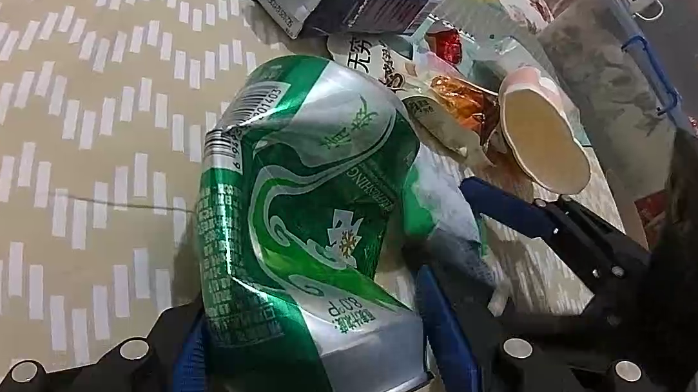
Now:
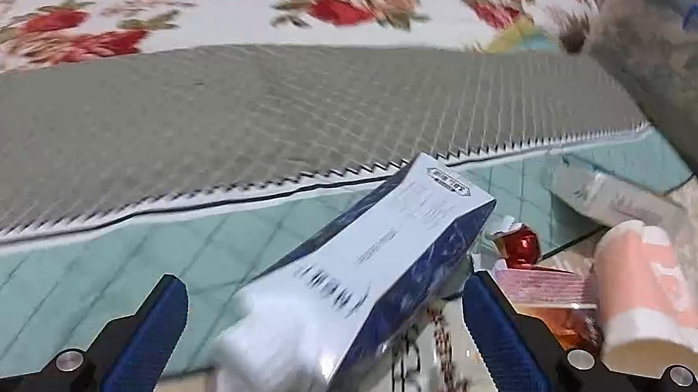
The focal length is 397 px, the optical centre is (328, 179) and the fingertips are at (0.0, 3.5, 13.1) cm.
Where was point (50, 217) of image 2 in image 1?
out of view
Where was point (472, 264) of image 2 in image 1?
[411, 48]
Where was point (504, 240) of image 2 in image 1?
[436, 38]
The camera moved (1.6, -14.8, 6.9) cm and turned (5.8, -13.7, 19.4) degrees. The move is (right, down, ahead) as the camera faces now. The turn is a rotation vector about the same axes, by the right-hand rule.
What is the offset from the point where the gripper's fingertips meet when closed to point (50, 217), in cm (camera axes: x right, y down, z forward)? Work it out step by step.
Same point in image 1: out of view, so can't triangulate
Estimated depth ≈ 17.8 cm
Right of the camera ≈ -15.2 cm
Down from the camera ≈ 2.1 cm
Offset = (right, down, depth) - fingertips = (-15.2, 2.1, 17.8) - (0.0, 3.5, 13.1) = (-15.2, -1.4, 4.7) cm
Is that point where the fingertips would close? no
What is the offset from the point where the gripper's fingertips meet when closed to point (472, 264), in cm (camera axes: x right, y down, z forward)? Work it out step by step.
Same point in image 1: (411, 48)
Lens distortion: too large to triangulate
Estimated depth ≈ 21.0 cm
Right of the camera ≈ 8.1 cm
Down from the camera ≈ 4.8 cm
Offset = (right, down, depth) - fingertips = (8.1, 4.8, 21.0) - (0.0, 3.5, 13.1) = (8.1, 1.3, 7.9) cm
Is that point where the fingertips would close? no
